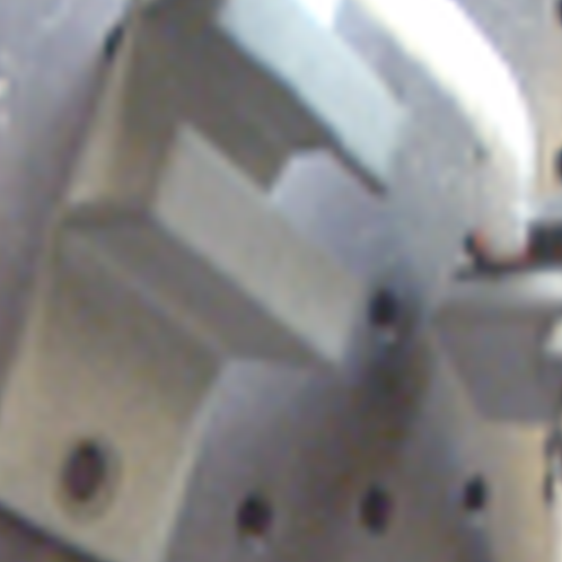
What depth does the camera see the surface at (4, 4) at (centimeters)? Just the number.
11.2
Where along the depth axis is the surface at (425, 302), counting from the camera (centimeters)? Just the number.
15.6
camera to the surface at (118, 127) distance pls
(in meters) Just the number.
0.117
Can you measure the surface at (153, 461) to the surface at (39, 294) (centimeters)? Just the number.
2.3
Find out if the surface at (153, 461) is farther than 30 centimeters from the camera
nope
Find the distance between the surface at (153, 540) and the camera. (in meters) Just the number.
0.121
